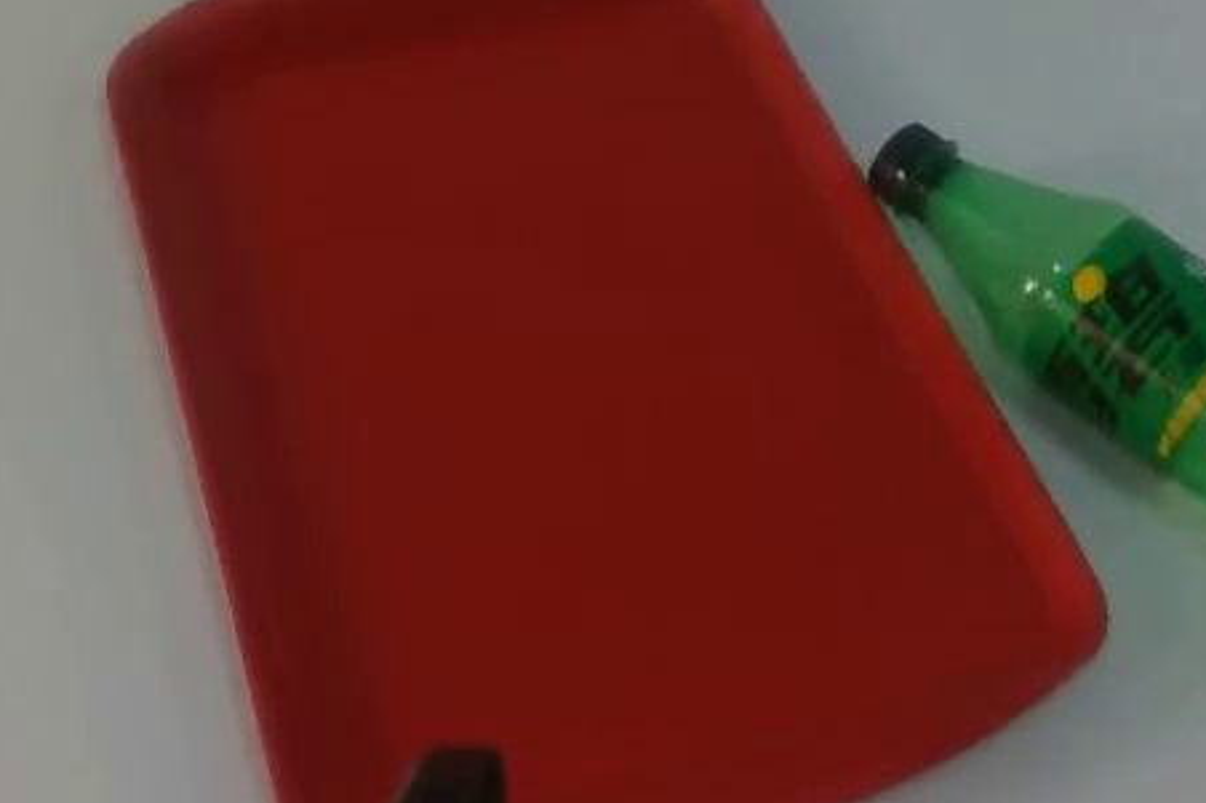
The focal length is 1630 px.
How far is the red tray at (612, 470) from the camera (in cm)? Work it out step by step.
Actual size ≈ 25.3 cm
Edges: (202, 473), (924, 293)
Size in pixels = √((924 - 202)² + (473 - 293)²) = 744 px
Distance from the camera = focal length · actual size / size in pixels = 1630 · 25.3 / 744 = 55.4 cm
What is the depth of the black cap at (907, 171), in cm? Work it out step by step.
Actual size ≈ 2.9 cm
Edges: (885, 204), (934, 133)
Size in pixels = √((934 - 885)² + (204 - 133)²) = 86 px
Distance from the camera = focal length · actual size / size in pixels = 1630 · 2.9 / 86 = 55.0 cm
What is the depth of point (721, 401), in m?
0.552
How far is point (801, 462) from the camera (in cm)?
53.9
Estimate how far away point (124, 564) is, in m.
0.514
